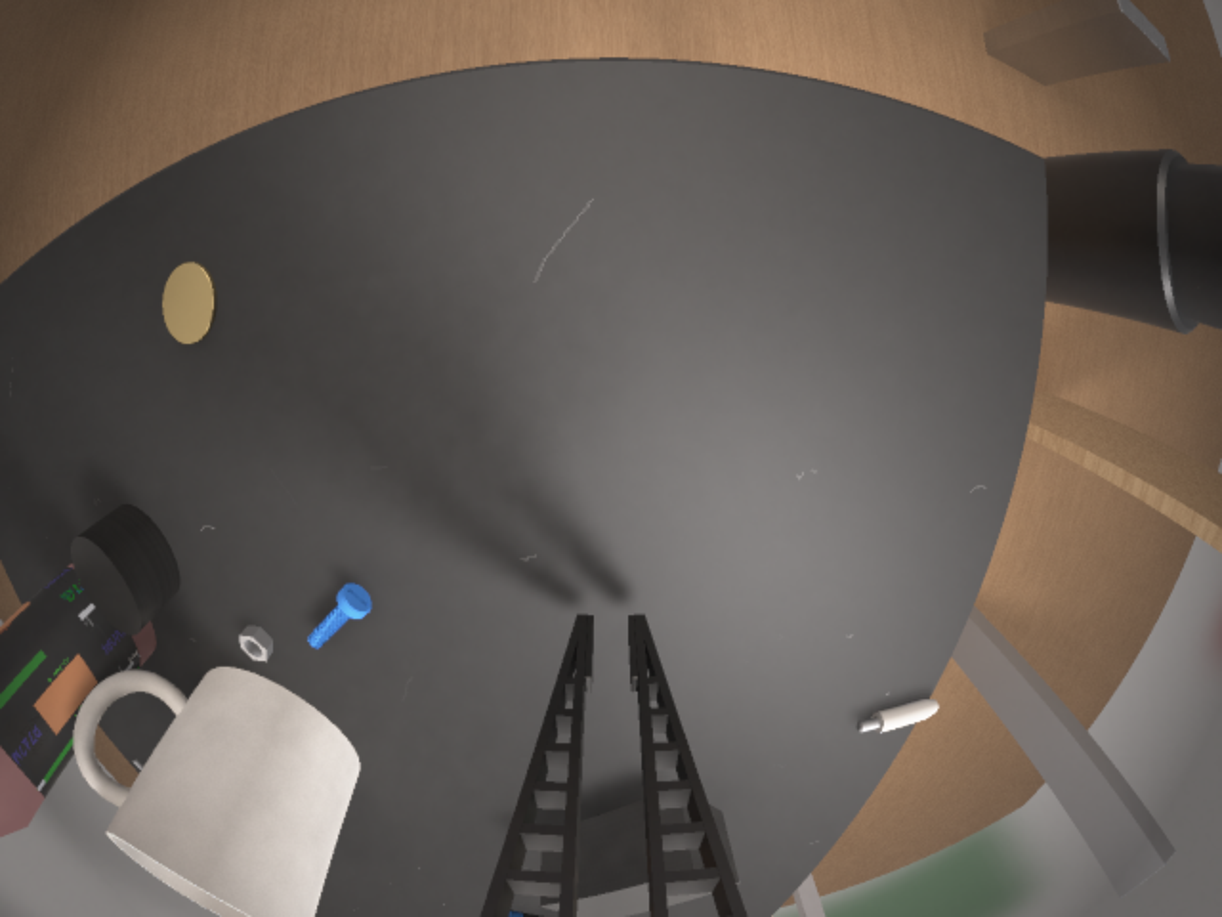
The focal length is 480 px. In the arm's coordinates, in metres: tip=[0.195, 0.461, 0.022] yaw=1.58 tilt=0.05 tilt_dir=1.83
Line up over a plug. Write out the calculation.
Plug: at (898, 715)
Spot straight below the gripper: (609, 607)
Error right in the image ~ 0.133 m
Error up in the image ~ -0.079 m
Image right, in the arm's axes = (cos(yaw), sin(yaw)) = (cos(1.58), sin(1.58)) = (-0.009, 1.000)
Image up, in the arm's axes = (-sin(yaw), cos(yaw)) = (-1.000, -0.009)
Move = error right * image right + error up * image up = 0.133 * (-0.009, 1.000) + (-0.079) * (-1.000, -0.009) = (0.078, 0.134) m
New position = tip + move = (0.195, 0.461) + (0.078, 0.134) = (0.273, 0.595) m
Distance to move = sqrt(0.078**2 + 0.134**2) = 0.155 m
Already lined up (within 0.02 m)? 0.155 >= 0.02, so no
